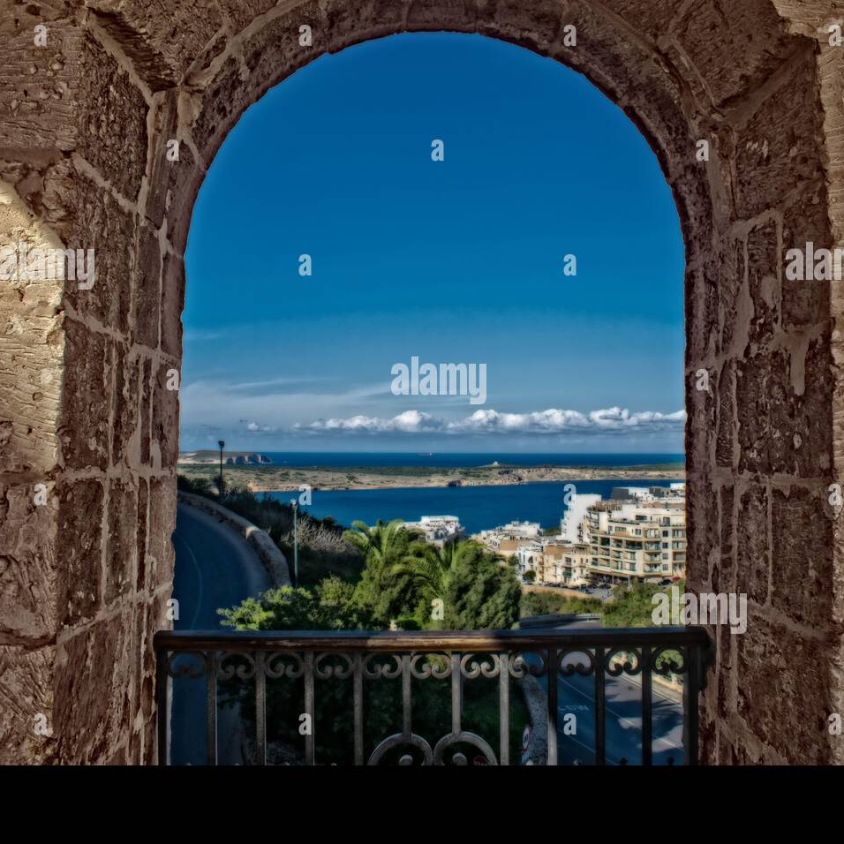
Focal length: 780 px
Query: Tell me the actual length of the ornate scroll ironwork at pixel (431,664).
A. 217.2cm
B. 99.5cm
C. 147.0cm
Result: C
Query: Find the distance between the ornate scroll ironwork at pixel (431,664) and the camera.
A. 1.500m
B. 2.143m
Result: B
